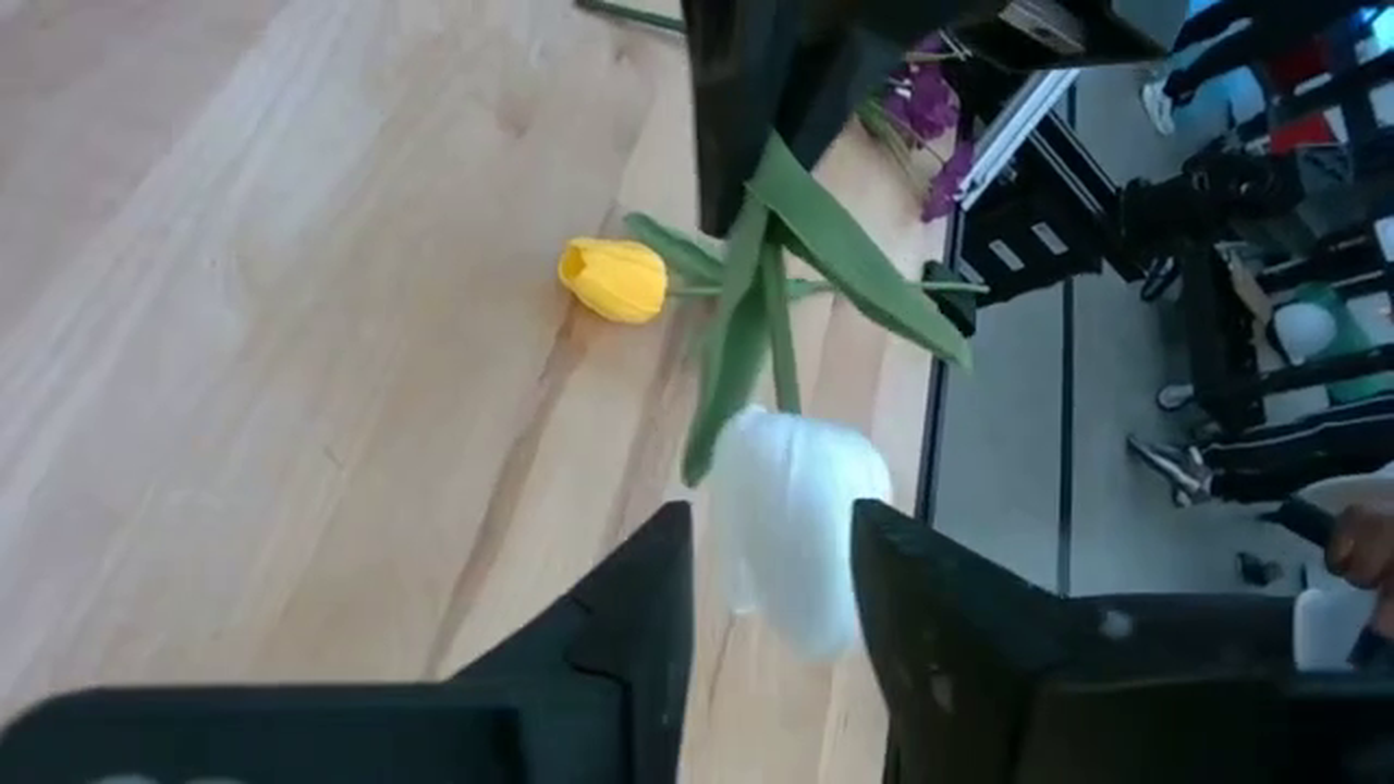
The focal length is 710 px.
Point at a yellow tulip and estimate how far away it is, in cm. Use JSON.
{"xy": [613, 271], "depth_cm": 28.7}
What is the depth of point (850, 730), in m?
0.34
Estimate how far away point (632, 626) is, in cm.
6.7
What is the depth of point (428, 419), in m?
0.25
